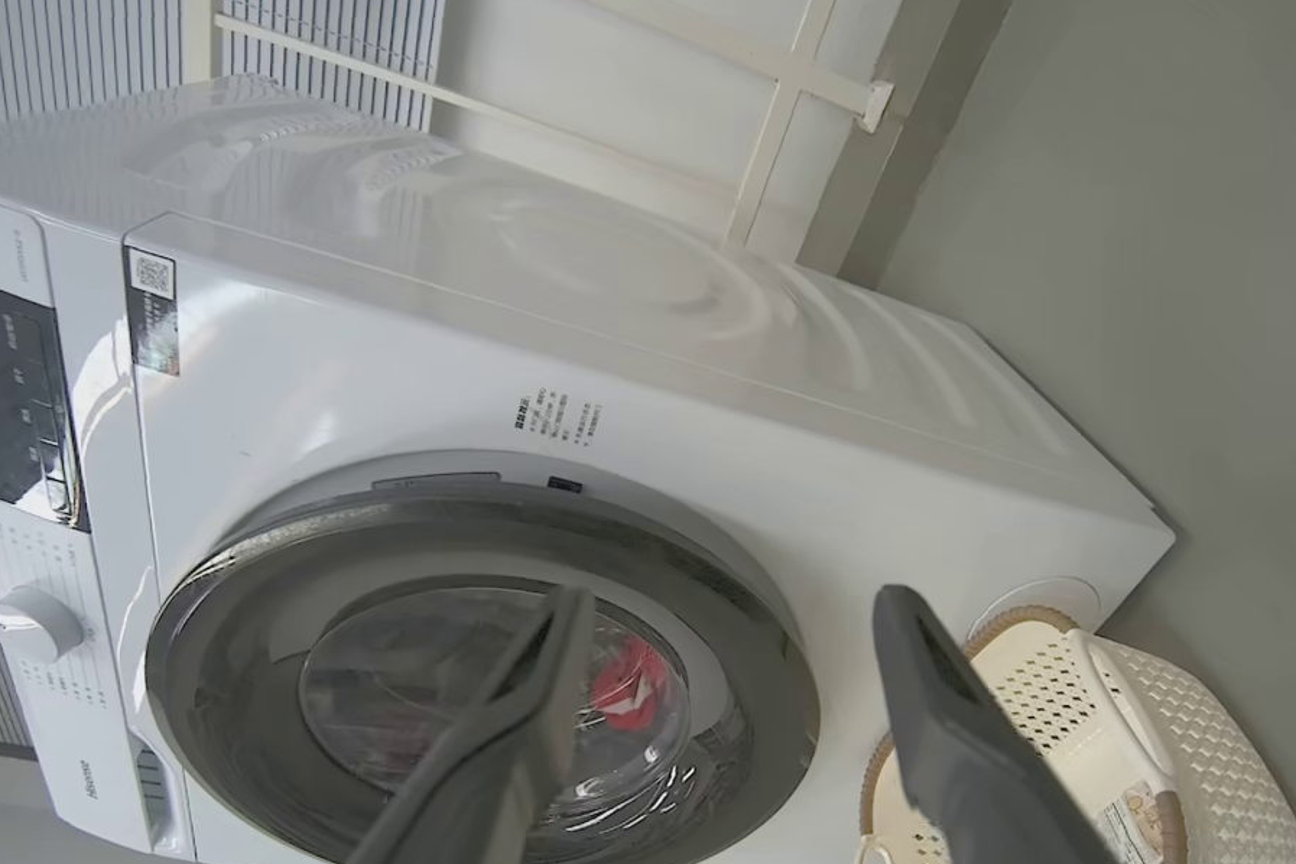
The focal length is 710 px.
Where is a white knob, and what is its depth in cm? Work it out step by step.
Location: (35, 623)
Edge pixels: (11, 591), (58, 657)
Span in the image = sqrt((58 - 11)^2 + (657 - 591)^2) = 81 px
Physical span: about 5.5 cm
Depth = focal length * physical span / span in the image = 710 * 5.5 / 81 = 48.2 cm
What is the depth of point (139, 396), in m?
0.390
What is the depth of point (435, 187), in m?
0.575
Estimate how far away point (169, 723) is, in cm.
47.3
